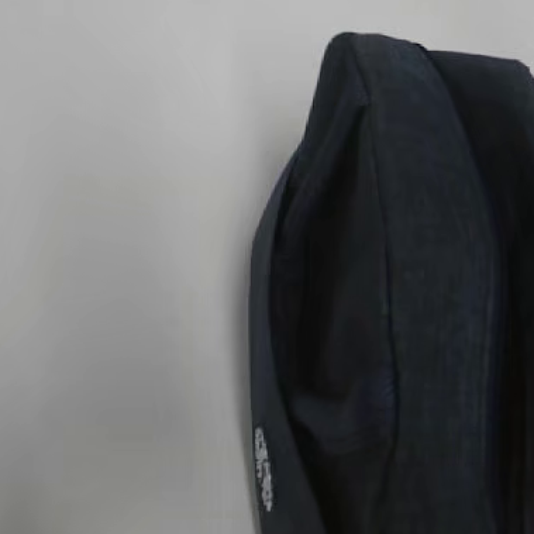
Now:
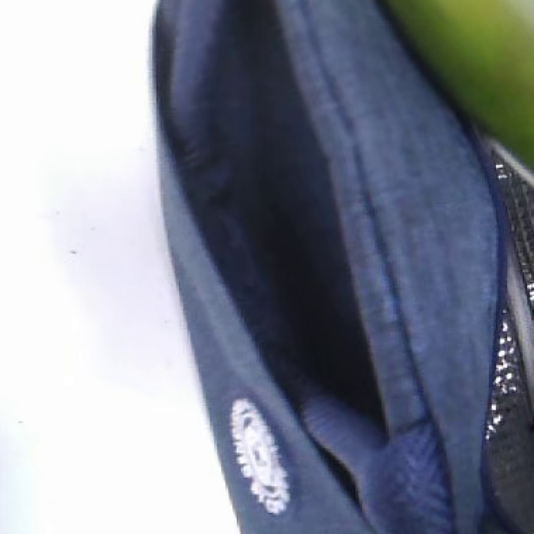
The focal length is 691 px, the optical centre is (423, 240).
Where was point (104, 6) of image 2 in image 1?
[213, 165]
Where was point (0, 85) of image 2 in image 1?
[134, 208]
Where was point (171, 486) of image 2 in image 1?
[199, 508]
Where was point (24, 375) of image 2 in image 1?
[110, 409]
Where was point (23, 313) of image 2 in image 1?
[118, 364]
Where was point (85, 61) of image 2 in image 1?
[193, 199]
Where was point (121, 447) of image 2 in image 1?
[168, 472]
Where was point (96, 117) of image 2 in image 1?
[194, 236]
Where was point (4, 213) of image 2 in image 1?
[119, 293]
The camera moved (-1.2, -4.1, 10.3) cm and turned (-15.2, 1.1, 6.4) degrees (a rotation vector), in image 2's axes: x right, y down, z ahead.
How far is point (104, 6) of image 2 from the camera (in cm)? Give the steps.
In image 1: (213, 165)
Lens distortion: small
Corrected for the turn = (213, 165) rotated by (15.2, -1.1, -6.4) degrees = (166, -4)
Shift in x = 166 - 104 = 62 px
Pixels from centre = 166 - 423 = -257 px
Depth = (focal length * move right - pixels from centre * move ahead) / shift = (691 * (-1.2) - (-257) * 10.3) / 62 = (-829.2 - (-2647.1)) / 62 = 1817.9 / 62 = 29.3 cm
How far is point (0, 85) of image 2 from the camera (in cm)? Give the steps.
In image 1: (134, 208)
Lens distortion: small
Corrected for the turn = (134, 208) rotated by (15.2, -1.1, -6.4) degrees = (93, 53)
Shift in x = 93 - 0 = 93 px
Pixels from centre = 93 - 423 = -330 px
Depth = (focal length * move right - pixels from centre * move ahead) / shift = (691 * (-1.2) - (-330) * 10.3) / 93 = (-829.2 - (-3399)) / 93 = 2569.8 / 93 = 27.6 cm
